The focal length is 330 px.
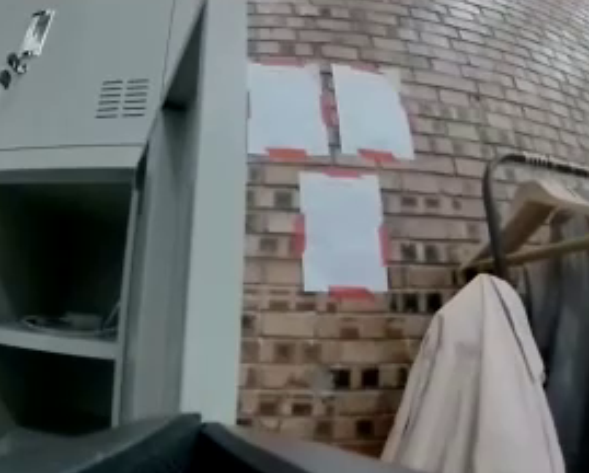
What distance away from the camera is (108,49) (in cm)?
37.7

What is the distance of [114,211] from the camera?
481mm

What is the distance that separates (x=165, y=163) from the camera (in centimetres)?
21.7

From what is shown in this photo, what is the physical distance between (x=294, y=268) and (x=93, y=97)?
56.7cm

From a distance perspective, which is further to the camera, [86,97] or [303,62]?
[303,62]

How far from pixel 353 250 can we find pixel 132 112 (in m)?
0.609

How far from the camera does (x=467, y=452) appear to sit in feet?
1.526

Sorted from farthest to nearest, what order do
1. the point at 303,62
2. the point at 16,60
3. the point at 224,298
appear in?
the point at 303,62 > the point at 16,60 > the point at 224,298

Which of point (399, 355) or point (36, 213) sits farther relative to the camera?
point (399, 355)

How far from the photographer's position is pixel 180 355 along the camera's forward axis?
0.360ft

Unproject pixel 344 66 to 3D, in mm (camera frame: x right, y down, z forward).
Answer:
(169, -507, 965)

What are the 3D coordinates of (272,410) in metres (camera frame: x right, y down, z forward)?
(-0.035, 0.395, 0.705)

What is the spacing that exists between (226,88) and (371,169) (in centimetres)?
80.2

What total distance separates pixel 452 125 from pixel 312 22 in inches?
21.21

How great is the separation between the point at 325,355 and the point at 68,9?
2.804 ft

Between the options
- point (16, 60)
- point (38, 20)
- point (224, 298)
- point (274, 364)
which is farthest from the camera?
point (274, 364)

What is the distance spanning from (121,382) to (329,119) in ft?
2.713

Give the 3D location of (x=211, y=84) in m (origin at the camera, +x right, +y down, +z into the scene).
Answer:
(-0.033, -0.065, 0.130)

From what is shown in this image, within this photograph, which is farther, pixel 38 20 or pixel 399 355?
pixel 399 355

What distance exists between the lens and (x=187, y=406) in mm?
107

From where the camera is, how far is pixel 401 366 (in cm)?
78.9

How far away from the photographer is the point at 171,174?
21.6cm

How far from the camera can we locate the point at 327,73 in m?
0.946
